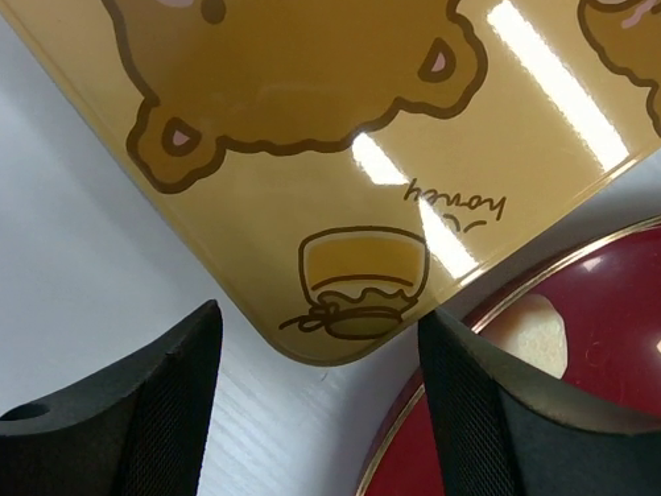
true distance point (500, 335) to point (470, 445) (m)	0.088
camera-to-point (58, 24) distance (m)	0.107
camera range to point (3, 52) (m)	0.159
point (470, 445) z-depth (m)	0.098
